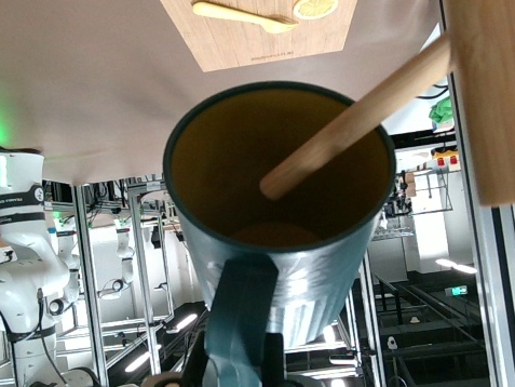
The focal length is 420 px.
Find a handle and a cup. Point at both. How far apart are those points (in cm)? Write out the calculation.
Handle: pixel (431, 64), depth ≈ 11.2 cm
Cup: pixel (289, 253), depth ≈ 12.7 cm
Difference across the image ≈ 6.4 cm
Depth difference = 12.7 - 11.2 = 1.5 cm
Distance = √(difference across the image² + depth difference²) = √(6.4² + 1.5²) = 6.6 cm
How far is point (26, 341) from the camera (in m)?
1.056
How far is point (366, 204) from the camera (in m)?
0.166
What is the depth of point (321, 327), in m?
0.181
